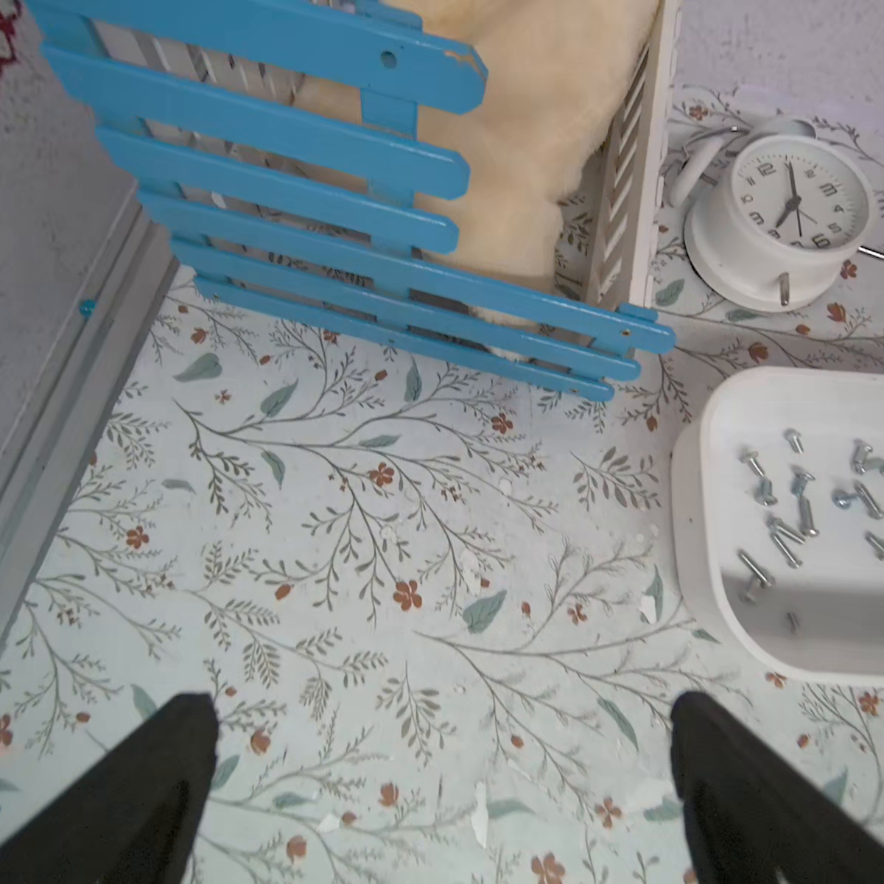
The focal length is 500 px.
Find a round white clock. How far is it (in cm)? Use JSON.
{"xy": [781, 222], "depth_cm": 34.8}
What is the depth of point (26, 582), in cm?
30.9
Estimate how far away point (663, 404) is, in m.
0.357
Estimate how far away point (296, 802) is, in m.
0.283
